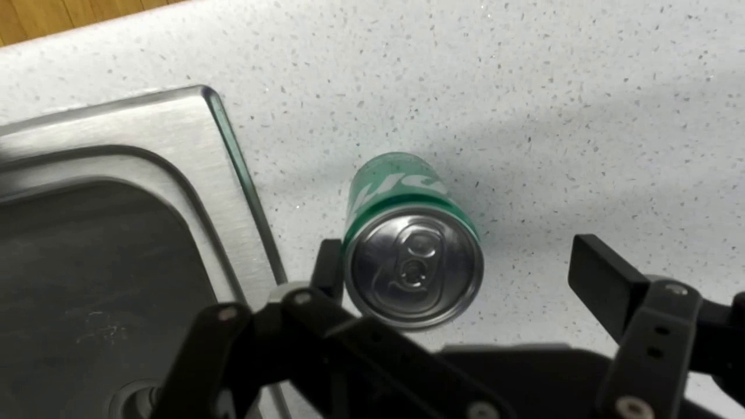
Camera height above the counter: 0.250 metres
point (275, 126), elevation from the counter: 0.000 metres
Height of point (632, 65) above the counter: 0.000 metres
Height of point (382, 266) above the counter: 0.113 metres
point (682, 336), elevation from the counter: 0.177 metres
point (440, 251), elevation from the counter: 0.115 metres
